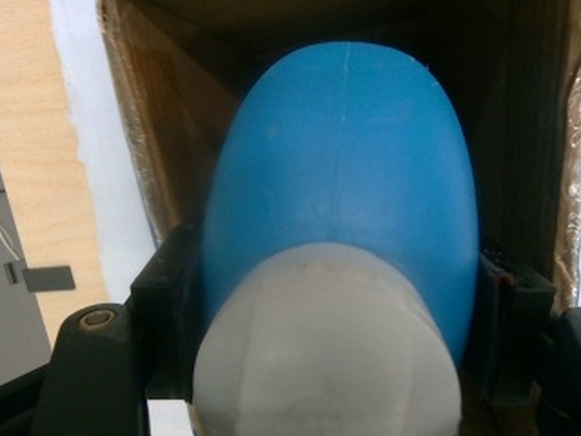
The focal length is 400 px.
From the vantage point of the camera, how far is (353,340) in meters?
0.054

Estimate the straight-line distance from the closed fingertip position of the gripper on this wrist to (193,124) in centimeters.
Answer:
5.5

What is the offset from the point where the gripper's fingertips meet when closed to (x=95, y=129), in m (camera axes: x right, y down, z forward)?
(-0.143, -0.069, 0.156)

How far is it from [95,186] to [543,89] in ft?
0.913

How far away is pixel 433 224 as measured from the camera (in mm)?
74

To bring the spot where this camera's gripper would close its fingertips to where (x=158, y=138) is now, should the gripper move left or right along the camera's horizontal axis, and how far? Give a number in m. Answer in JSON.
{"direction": "left", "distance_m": 0.041}

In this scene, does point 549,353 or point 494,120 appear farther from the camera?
point 494,120

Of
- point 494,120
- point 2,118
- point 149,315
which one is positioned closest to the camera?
point 149,315

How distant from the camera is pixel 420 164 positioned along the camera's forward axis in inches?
2.96

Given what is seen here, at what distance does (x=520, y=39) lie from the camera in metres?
0.098

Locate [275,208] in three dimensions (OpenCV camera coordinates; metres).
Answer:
(-0.003, -0.002, 0.072)

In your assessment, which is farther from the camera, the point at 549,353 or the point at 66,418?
the point at 549,353

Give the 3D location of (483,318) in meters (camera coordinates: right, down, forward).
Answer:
(0.038, 0.020, 0.078)

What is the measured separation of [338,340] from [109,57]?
0.265 ft

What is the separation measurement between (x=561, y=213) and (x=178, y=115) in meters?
0.101

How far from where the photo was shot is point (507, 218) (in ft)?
0.303

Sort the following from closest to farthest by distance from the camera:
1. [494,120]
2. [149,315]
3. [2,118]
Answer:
[149,315]
[494,120]
[2,118]

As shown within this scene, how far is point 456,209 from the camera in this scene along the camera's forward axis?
76 millimetres

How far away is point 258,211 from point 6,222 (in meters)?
1.271

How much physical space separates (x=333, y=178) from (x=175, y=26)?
8.4 cm

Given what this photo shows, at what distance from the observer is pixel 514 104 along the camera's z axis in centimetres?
10.2

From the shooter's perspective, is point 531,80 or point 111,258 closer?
point 531,80

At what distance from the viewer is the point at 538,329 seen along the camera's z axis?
0.238 ft

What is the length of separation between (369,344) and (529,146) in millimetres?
71

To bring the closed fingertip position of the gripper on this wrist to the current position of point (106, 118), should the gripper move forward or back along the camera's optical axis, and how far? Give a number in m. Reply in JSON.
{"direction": "forward", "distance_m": 0.152}

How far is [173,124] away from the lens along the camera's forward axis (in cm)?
11.1

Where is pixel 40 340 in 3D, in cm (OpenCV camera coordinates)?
(-75.6, 37.1, 116.7)
